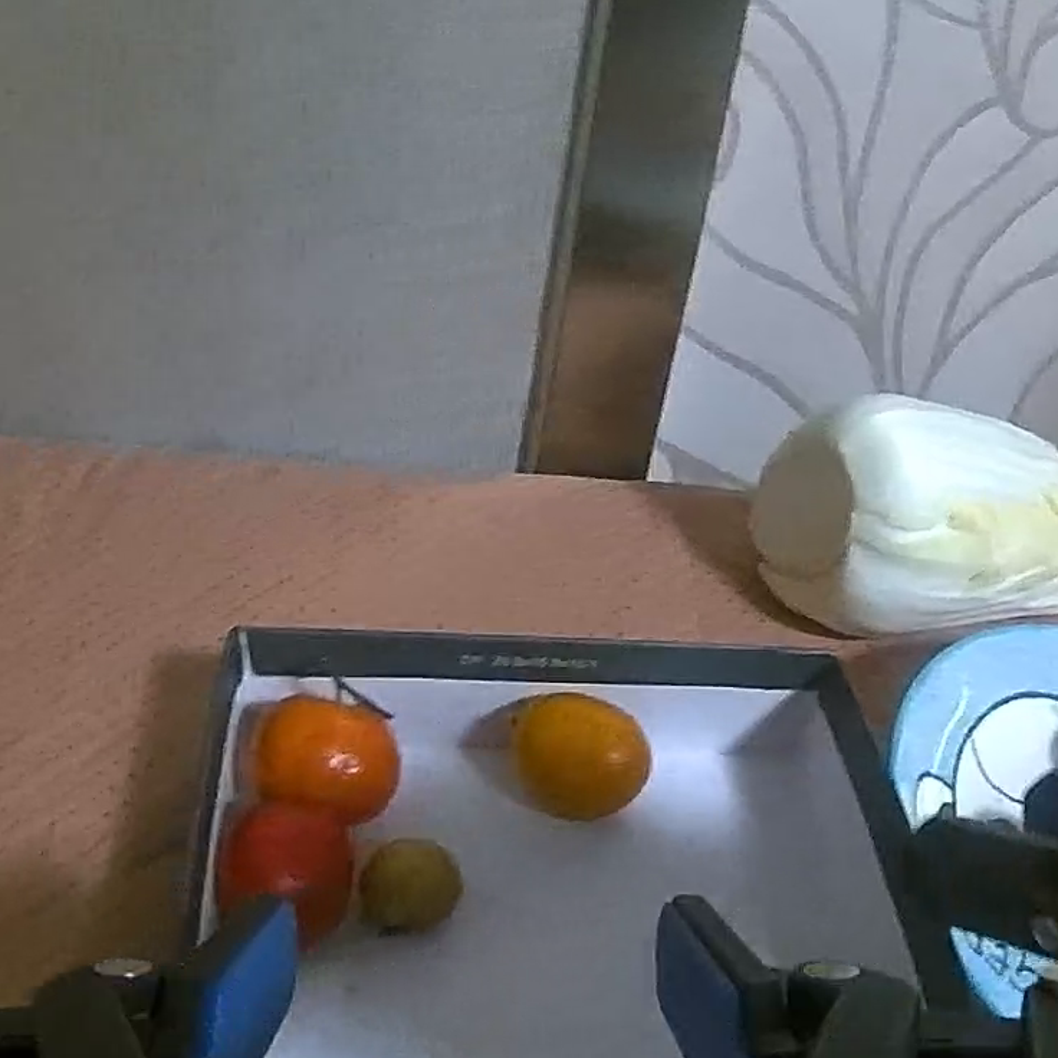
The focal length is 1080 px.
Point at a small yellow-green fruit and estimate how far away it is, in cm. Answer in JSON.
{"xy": [411, 883], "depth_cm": 24.7}
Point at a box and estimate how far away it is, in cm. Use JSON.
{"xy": [529, 659], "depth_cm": 28.6}
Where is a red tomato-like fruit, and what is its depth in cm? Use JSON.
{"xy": [288, 866], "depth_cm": 23.6}
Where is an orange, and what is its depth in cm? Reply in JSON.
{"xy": [329, 753], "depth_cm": 25.8}
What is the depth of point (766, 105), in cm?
41.3
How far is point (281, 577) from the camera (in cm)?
35.3
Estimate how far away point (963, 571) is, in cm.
32.8
